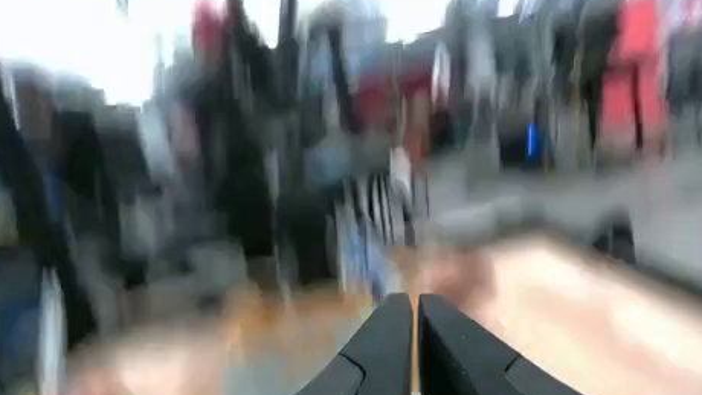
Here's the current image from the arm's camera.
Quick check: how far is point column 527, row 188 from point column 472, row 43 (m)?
Approximately 1.363 m.

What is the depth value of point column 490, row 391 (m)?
Approximately 0.061 m.

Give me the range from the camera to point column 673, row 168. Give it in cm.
Approximately 432.4 cm.

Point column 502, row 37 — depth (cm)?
Approximately 420.5 cm.

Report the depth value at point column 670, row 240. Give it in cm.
Approximately 301.6 cm.

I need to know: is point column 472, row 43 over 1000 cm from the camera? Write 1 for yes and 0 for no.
0

